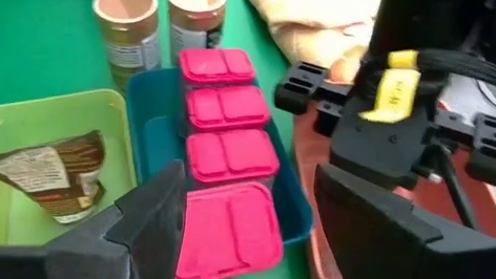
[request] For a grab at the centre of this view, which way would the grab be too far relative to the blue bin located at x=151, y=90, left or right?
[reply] right
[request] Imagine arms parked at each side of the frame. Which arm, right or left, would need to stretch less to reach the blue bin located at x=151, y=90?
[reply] left
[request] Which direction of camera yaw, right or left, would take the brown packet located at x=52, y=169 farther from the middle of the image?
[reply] right
